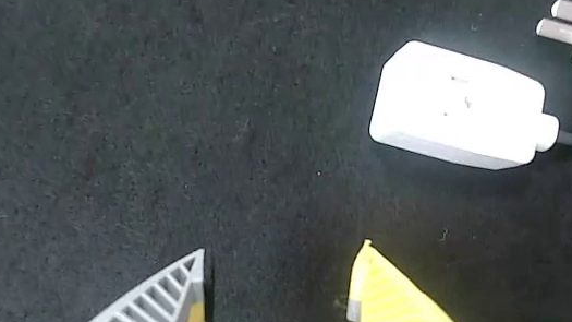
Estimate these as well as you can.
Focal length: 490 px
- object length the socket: 0.064 m
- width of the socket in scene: 0.033 m
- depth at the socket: 0.151 m
